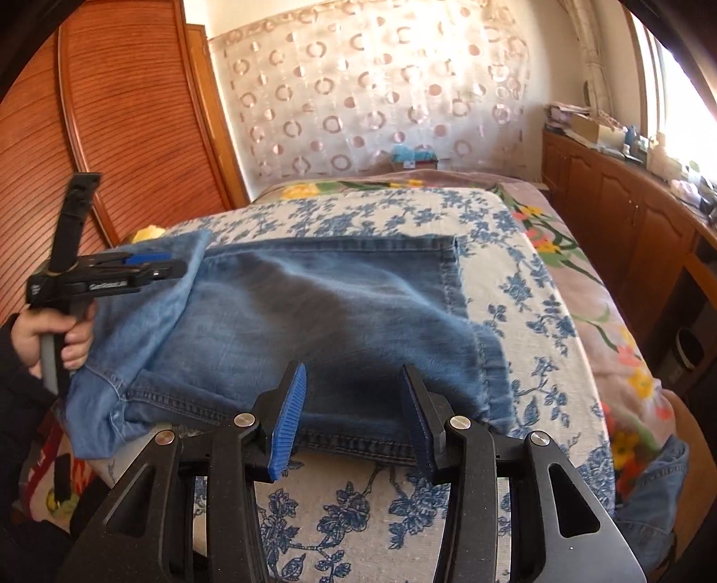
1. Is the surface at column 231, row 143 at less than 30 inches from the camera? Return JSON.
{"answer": false}
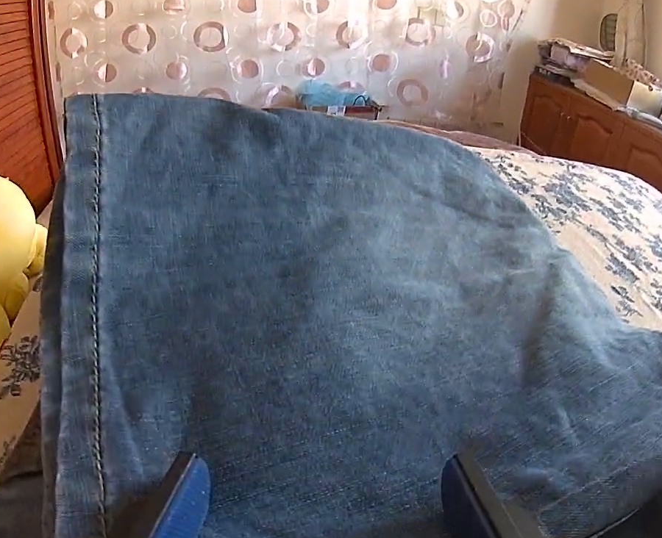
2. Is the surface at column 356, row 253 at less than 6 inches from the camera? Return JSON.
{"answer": false}
